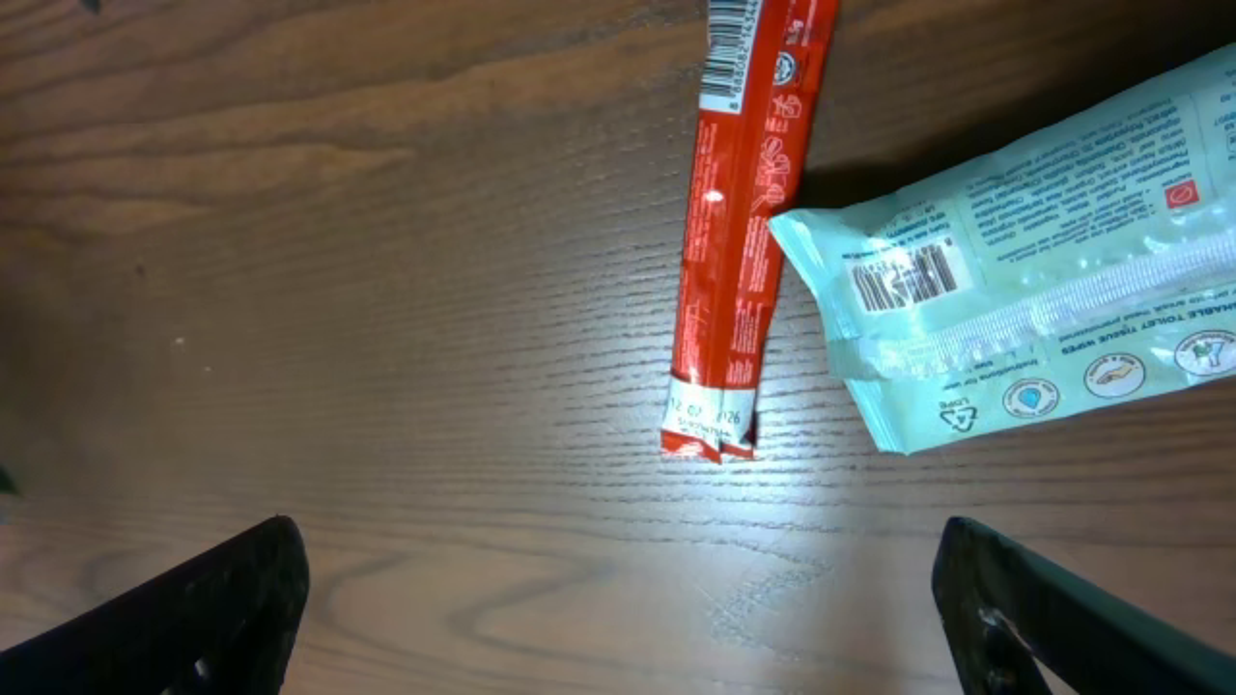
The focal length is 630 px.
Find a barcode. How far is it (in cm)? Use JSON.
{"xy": [920, 273], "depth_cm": 15.6}
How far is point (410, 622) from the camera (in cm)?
32.9
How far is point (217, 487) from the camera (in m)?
0.331
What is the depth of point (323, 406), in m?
0.280
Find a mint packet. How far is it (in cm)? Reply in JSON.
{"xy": [1024, 282], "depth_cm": 15.1}
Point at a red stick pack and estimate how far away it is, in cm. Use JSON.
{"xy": [769, 35], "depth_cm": 15.6}
